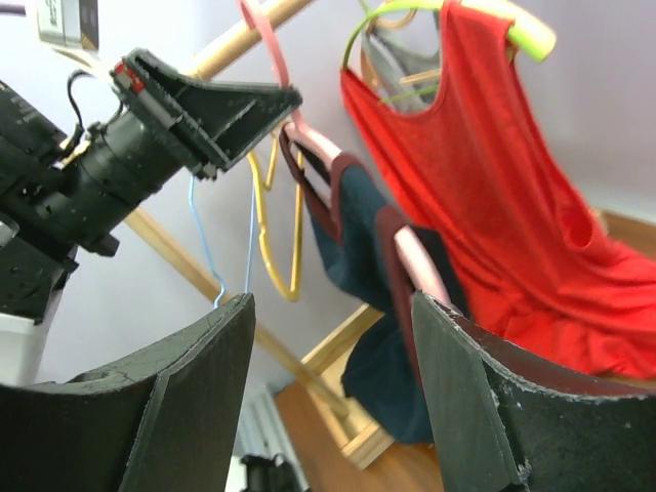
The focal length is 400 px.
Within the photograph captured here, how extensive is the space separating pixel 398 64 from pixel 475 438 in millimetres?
613

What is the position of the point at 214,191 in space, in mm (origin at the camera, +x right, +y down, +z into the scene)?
(-207, -105, 688)

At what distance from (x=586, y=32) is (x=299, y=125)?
501mm

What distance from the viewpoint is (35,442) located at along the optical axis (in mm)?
46

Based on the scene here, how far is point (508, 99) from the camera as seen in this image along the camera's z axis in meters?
0.40

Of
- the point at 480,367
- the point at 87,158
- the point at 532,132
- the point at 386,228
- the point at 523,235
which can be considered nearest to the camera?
the point at 480,367

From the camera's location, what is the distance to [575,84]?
25.24 inches

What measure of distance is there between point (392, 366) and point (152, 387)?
1.973 feet

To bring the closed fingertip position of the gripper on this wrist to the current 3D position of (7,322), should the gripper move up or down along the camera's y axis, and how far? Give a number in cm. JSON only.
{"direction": "down", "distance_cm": 3.8}

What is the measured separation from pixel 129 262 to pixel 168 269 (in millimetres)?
62

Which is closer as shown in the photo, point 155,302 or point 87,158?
point 87,158

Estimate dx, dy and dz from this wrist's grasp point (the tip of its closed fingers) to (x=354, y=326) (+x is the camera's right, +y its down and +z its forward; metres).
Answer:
(0.037, 0.130, 0.657)

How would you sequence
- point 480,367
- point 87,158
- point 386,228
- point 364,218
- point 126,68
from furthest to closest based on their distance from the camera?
point 87,158 → point 126,68 → point 364,218 → point 386,228 → point 480,367

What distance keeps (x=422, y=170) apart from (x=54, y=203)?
1.627 feet

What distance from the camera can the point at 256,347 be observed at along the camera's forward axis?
0.82 metres

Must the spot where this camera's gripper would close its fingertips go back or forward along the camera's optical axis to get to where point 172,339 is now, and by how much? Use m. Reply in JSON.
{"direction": "back", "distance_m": 0.053}

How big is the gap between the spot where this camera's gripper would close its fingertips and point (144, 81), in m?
0.22

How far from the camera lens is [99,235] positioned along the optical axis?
31.7 cm

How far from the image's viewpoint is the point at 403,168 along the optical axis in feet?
2.19

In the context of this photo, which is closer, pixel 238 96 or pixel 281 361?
pixel 238 96

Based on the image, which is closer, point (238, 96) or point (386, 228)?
point (386, 228)

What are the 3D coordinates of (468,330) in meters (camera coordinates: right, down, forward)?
(0.034, 0.020, 0.102)

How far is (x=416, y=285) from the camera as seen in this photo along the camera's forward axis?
8.14 inches

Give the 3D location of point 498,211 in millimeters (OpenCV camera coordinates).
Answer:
(229, -58, 567)

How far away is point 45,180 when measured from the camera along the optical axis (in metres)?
0.28

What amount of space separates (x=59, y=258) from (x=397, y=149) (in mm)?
498

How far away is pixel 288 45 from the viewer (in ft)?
2.14
